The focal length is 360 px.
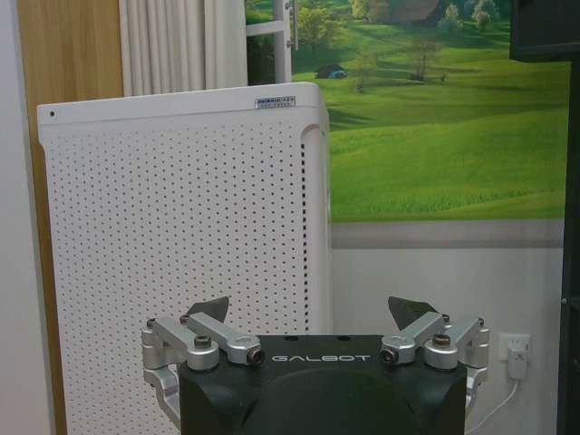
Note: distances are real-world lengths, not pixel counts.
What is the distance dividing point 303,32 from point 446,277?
86.7cm

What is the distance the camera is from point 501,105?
3.295 feet

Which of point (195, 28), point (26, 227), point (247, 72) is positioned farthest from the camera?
point (247, 72)

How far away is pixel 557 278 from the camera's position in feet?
3.331

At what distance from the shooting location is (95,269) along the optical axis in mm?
703

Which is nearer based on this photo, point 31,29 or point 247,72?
point 31,29

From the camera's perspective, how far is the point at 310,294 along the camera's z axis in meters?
0.632

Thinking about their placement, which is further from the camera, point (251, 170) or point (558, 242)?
point (558, 242)

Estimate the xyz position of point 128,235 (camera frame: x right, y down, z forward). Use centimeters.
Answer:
(-31.1, 2.5, 68.1)

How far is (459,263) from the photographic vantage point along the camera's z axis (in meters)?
1.065

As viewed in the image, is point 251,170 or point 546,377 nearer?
point 251,170

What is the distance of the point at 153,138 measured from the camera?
2.140 ft

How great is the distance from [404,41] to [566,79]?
447 mm

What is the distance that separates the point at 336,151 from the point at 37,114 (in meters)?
0.758

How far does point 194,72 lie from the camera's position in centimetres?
101.1

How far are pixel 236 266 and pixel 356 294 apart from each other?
23.50 inches

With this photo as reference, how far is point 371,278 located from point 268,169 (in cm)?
64.0

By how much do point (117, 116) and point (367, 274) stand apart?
0.811 meters

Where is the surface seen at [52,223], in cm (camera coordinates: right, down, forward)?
(-48.0, 0.2, 71.4)

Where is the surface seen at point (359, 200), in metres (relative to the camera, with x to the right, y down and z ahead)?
(0.210, -0.067, 1.107)

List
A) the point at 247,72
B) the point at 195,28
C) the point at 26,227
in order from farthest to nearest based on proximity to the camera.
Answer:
the point at 247,72 > the point at 195,28 > the point at 26,227

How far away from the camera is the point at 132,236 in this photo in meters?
0.680

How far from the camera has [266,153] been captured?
2.020ft
